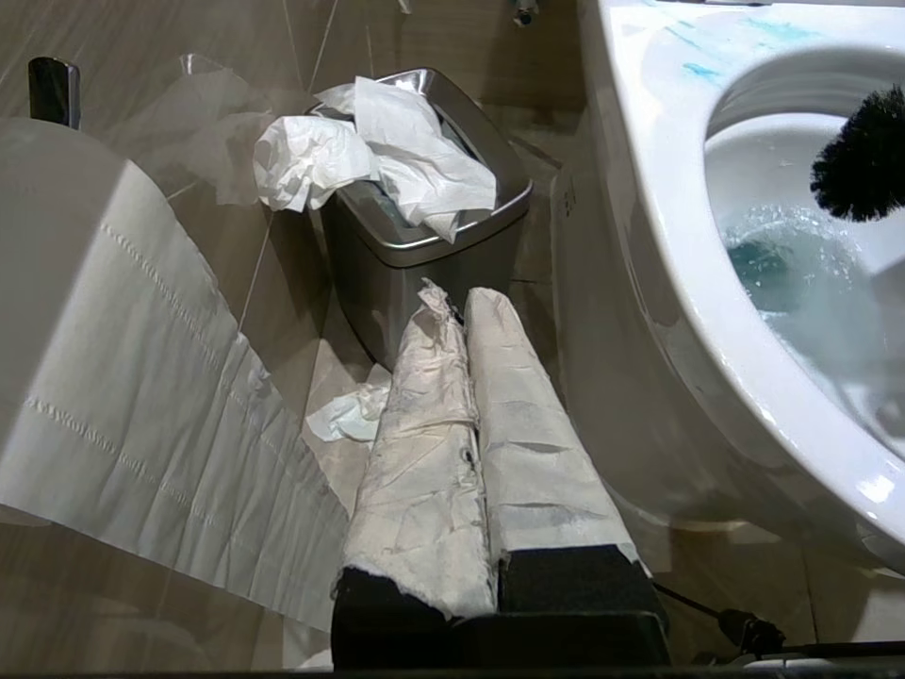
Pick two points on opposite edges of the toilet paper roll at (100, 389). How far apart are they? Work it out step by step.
Physical size ≈ 10.1 cm
Opposite edges: (58, 524), (163, 196)
Size in the image = √((163 − 58)² + (524 − 196)²) = 344 px
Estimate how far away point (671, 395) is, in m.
0.46
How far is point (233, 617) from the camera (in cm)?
56.7
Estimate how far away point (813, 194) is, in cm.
58.4
